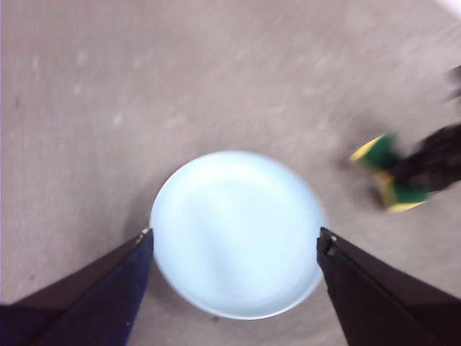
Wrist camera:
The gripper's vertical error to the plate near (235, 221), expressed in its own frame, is 11.7 cm down.
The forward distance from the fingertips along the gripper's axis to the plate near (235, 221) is 22.7 cm.
